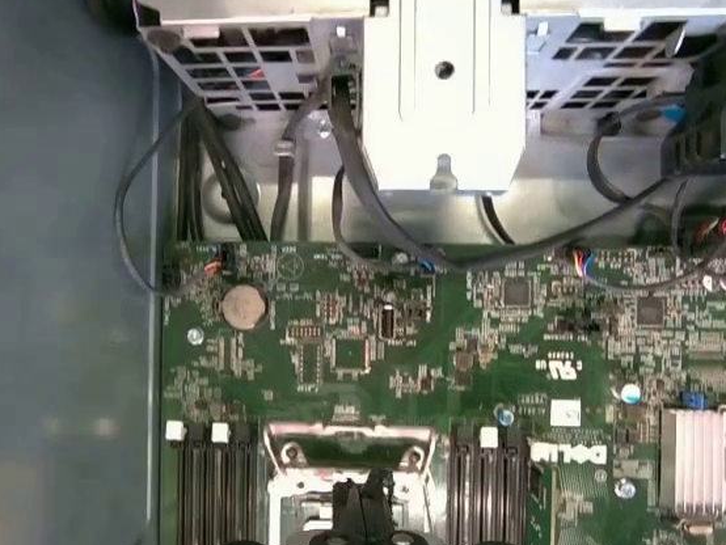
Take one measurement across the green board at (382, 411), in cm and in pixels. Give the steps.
True size ≈ 22.6 cm
Edge pixels: (162, 404), (658, 422)
Apparent size = √((658 − 162)² + (422 − 404)²) = 496 px
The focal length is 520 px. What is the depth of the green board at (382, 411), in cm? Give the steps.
Depth = focal length × true size ÷ apparent size = 520 × 22.6 ÷ 496 = 23.7 cm
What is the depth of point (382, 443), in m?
0.236
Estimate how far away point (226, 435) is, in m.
0.226
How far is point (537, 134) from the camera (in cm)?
24.7
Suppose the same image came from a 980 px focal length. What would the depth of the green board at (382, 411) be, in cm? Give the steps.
Depth = focal length × true size ÷ apparent size = 980 × 22.6 ÷ 496 = 44.7 cm
